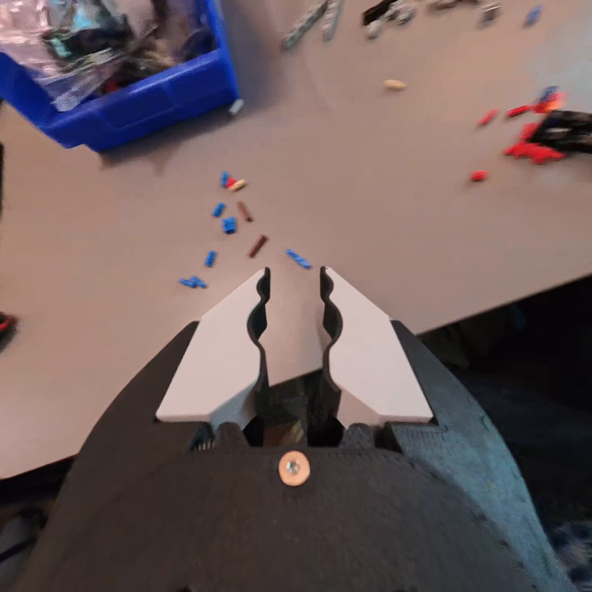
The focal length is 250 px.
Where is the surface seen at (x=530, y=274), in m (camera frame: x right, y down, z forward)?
(0.166, -0.015, 0.176)

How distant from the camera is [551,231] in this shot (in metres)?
0.18

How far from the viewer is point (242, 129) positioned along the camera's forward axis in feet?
0.88

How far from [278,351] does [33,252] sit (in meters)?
0.31

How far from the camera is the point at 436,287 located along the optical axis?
18.7 cm

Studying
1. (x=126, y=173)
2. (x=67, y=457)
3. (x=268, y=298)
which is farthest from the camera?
(x=126, y=173)

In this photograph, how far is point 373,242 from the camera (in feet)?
0.68

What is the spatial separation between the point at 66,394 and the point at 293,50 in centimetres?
42.7

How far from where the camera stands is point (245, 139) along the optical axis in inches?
10.31

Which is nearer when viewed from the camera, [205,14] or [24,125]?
[205,14]

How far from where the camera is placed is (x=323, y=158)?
23.7 cm

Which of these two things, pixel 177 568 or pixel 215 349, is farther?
pixel 215 349

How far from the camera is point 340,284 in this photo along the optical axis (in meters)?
0.12

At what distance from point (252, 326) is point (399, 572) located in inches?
2.87

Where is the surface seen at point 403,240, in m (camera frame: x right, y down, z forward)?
(0.087, -0.045, 0.201)

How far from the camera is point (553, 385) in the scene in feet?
0.91

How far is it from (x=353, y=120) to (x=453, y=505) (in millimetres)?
287
